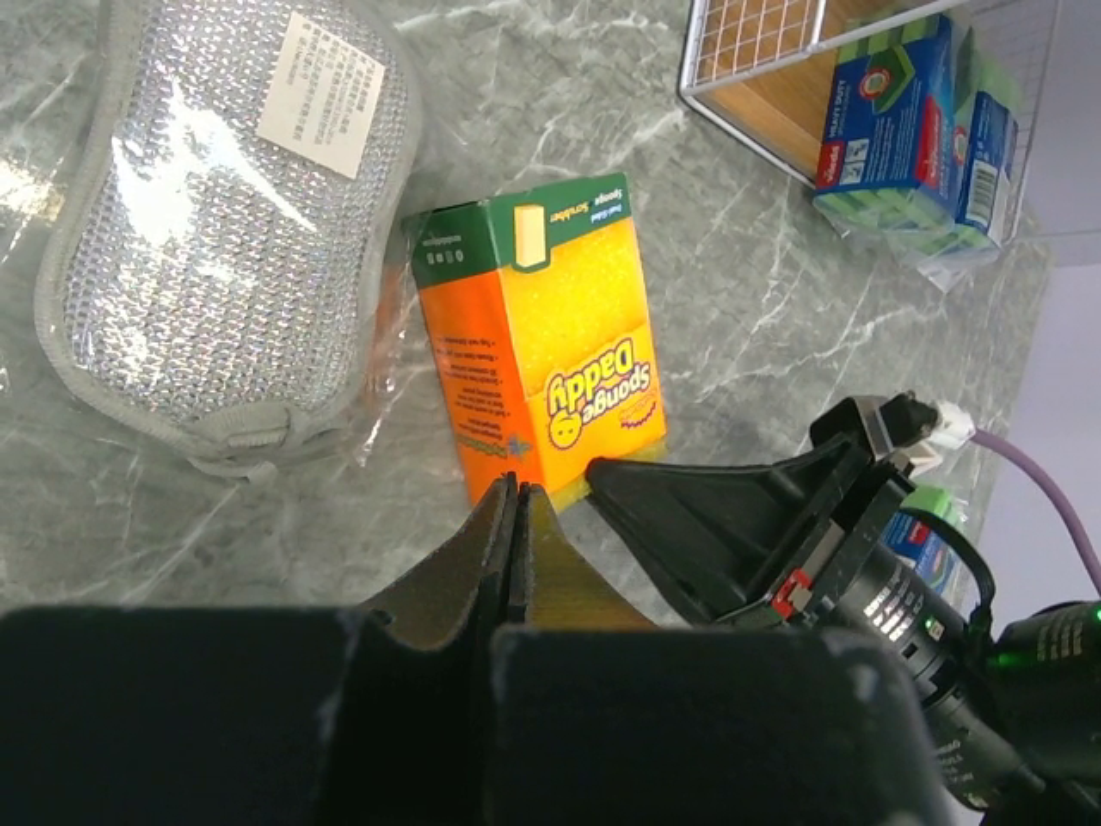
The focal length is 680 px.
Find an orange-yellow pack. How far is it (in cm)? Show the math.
Position in the image: (528, 276)
Edge pixels: (512, 194), (579, 495)
Apparent span = √((579 − 512)² + (495 − 194)²) = 308 px
True span ≈ 12.1 cm
Depth = focal length × true span ÷ apparent span = 680 × 12.1 ÷ 308 = 26.7 cm
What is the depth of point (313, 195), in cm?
20.3
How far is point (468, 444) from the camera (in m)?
0.300
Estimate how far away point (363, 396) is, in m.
0.283
